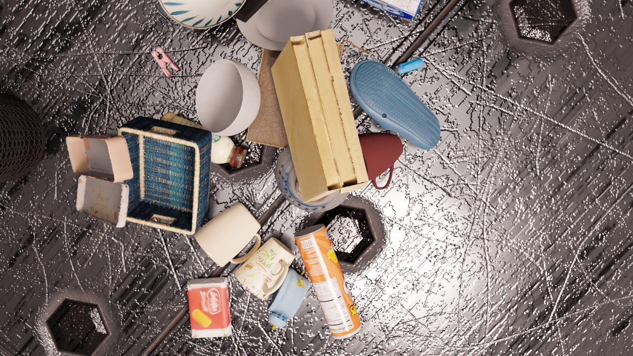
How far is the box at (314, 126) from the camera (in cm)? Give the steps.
Edge pixels: (299, 35), (335, 191)
True size parallel to the image plane: about 26.2 cm
Size in the image = sqrt((335 - 299)^2 + (191 - 35)^2) = 160 px
Focal length: about 450 px
Depth = focal length * true size / size in the image = 450 * 26.2 / 160 = 73.7 cm
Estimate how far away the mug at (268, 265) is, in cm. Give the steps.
Edge pixels: (288, 247), (247, 290)
True size parallel to the image plane: about 10.9 cm
Size in the image = sqrt((288 - 247)^2 + (290 - 247)^2) = 59 px
Depth = focal length * true size / size in the image = 450 * 10.9 / 59 = 83.1 cm
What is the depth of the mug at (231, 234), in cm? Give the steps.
Edge pixels: (208, 256), (255, 218)
True size parallel to the image plane: about 11.4 cm
Size in the image = sqrt((255 - 208)^2 + (256 - 218)^2) = 60 px
Depth = focal length * true size / size in the image = 450 * 11.4 / 60 = 85.5 cm
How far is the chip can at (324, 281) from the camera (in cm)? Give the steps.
Edge pixels: (308, 227), (349, 337)
True size parallel to the image plane: about 22.4 cm
Size in the image = sqrt((349 - 308)^2 + (337 - 227)^2) = 117 px
Depth = focal length * true size / size in the image = 450 * 22.4 / 117 = 86.2 cm
